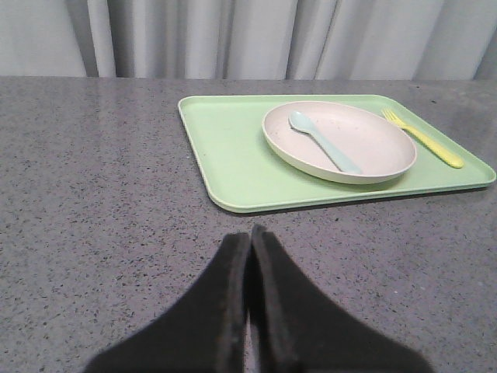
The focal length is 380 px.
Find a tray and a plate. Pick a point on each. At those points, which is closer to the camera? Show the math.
Tray: pixel (247, 179), depth ≈ 43.4 cm
Plate: pixel (377, 145), depth ≈ 52.6 cm
Comparison: 43.4 < 52.6
Answer: tray
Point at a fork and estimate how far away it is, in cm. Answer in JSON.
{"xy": [454, 161], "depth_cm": 51.6}
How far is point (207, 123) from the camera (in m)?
0.536
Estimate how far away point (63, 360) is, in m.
0.245
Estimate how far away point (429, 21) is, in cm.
76.3
